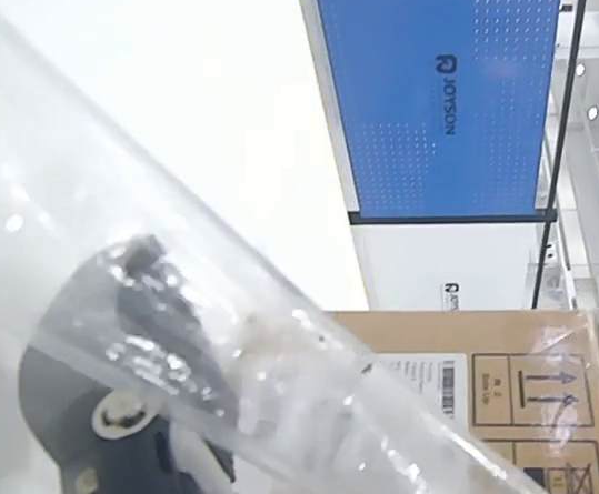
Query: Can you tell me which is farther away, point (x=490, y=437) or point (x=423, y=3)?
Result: Point (x=423, y=3) is the farther one.
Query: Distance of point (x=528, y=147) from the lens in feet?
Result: Roughly 7.5 feet.
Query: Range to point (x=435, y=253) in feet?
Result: 9.6 feet or so.
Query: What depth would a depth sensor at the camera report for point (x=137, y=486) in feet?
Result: Depth: 0.3 feet.
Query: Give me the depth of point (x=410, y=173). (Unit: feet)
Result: Estimated at 8.5 feet.
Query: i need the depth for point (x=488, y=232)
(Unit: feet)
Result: Roughly 8.9 feet.
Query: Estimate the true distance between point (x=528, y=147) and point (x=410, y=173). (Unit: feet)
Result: Looks like 1.9 feet.
